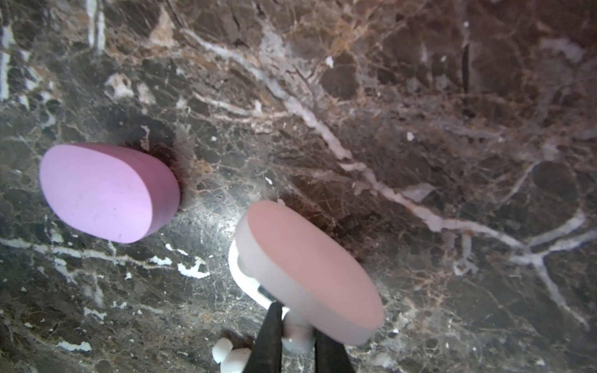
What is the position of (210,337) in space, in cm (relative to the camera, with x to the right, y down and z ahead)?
(-5.7, 9.0, 14.1)

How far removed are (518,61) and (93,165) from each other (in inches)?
7.05

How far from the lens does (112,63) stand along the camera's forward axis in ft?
0.345

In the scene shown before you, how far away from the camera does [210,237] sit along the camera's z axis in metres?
0.122

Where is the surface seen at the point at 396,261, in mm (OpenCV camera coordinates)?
(52, 33, 108)

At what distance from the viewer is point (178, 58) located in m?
0.100

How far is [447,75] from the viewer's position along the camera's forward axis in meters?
0.085

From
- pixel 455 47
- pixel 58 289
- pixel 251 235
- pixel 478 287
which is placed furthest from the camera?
pixel 58 289

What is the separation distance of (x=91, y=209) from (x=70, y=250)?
7.8 centimetres

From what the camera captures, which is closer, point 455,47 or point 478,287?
point 455,47

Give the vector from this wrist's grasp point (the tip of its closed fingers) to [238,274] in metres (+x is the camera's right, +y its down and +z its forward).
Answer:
(-0.027, -0.013, 0.009)

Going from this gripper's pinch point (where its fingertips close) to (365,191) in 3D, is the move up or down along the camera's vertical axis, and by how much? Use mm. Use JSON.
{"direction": "up", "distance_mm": 51}

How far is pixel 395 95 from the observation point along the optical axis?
90 mm

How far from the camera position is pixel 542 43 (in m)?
0.078

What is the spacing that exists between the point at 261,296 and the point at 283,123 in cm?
8.0

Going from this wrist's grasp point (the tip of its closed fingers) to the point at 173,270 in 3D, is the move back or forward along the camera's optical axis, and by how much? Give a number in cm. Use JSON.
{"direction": "forward", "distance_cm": 3.7}

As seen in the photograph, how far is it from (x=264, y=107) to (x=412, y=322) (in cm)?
13.2

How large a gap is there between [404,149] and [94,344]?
25.1 centimetres

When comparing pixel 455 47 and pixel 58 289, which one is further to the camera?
pixel 58 289

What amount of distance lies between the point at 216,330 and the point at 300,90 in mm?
146

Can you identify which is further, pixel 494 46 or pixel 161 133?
pixel 161 133

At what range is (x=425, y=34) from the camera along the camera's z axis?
0.272ft

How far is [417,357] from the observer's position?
120mm

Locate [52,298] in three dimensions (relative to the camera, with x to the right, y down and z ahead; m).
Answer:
(-0.183, 0.073, 0.156)

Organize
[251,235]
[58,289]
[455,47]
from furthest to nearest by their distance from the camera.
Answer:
[58,289] → [455,47] → [251,235]

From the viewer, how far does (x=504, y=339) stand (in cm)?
10.9

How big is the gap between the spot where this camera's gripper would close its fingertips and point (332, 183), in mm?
59
